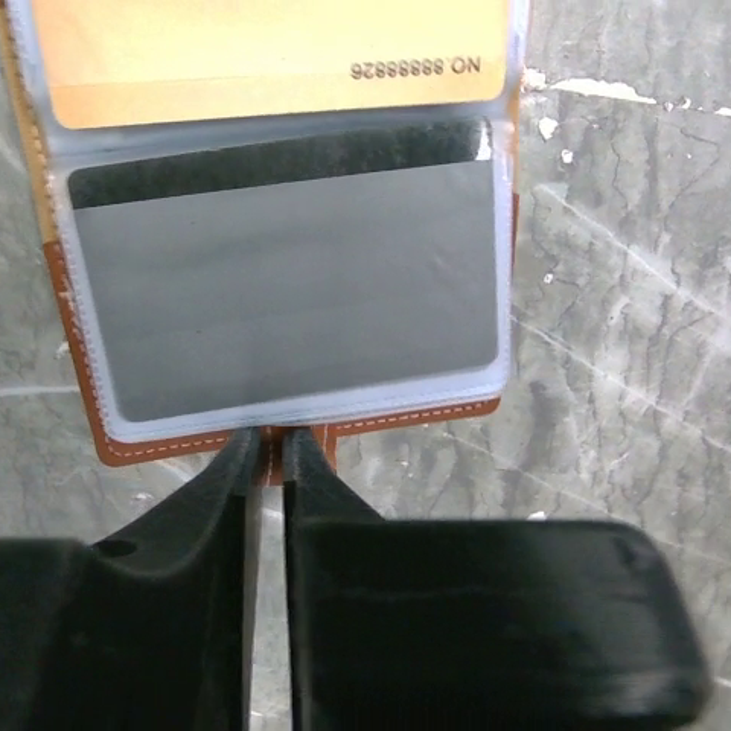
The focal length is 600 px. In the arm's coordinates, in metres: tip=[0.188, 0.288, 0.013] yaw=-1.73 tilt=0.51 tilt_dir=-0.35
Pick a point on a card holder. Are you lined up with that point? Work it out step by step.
Card holder: pixel (143, 446)
Spot straight below the gripper: (284, 417)
Error right in the image ≈ -0.033 m
Error up in the image ≈ 0.003 m
Image right, in the arm's axes = (cos(yaw), sin(yaw)) = (cos(-1.73), sin(-1.73)) = (-0.159, -0.987)
Image up, in the arm's axes = (-sin(yaw), cos(yaw)) = (0.987, -0.159)
Move = error right × image right + error up × image up = -0.033 × (-0.159, -0.987) + 0.003 × (0.987, -0.159) = (0.008, 0.032) m
Target = tip + move = (0.188, 0.288) + (0.008, 0.032) = (0.196, 0.320) m
Distance to move = √(0.008² + 0.032²) = 0.033 m
Lined up (within 0.02 m)? 0.033 ≥ 0.02, so no
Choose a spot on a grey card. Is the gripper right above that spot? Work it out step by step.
Grey card: pixel (280, 291)
Spot straight below the gripper: (284, 417)
Error right in the image ≈ -0.002 m
Error up in the image ≈ 0.038 m
Image right, in the arm's axes = (cos(yaw), sin(yaw)) = (cos(-1.73), sin(-1.73)) = (-0.159, -0.987)
Image up, in the arm's axes = (-sin(yaw), cos(yaw)) = (0.987, -0.159)
Move = error right × image right + error up × image up = -0.002 × (-0.159, -0.987) + 0.038 × (0.987, -0.159) = (0.038, -0.004) m
Target = tip + move = (0.188, 0.288) + (0.038, -0.004) = (0.226, 0.284) m
Distance to move = √(0.038² + (-0.004)²) = 0.038 m
Lined up (within 0.02 m)? 0.038 ≥ 0.02, so no
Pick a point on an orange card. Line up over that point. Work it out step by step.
Orange card: pixel (258, 61)
Spot straight below the gripper: (284, 417)
Error right in the image ≈ -0.006 m
Error up in the image ≈ 0.081 m
Image right, in the arm's axes = (cos(yaw), sin(yaw)) = (cos(-1.73), sin(-1.73)) = (-0.159, -0.987)
Image up, in the arm's axes = (-sin(yaw), cos(yaw)) = (0.987, -0.159)
Move = error right × image right + error up × image up = -0.006 × (-0.159, -0.987) + 0.081 × (0.987, -0.159) = (0.081, -0.007) m
Target = tip + move = (0.188, 0.288) + (0.081, -0.007) = (0.269, 0.281) m
Distance to move = √(0.081² + (-0.007)²) = 0.081 m
Already lined up (within 0.02 m)? 0.081 ≥ 0.02, so no
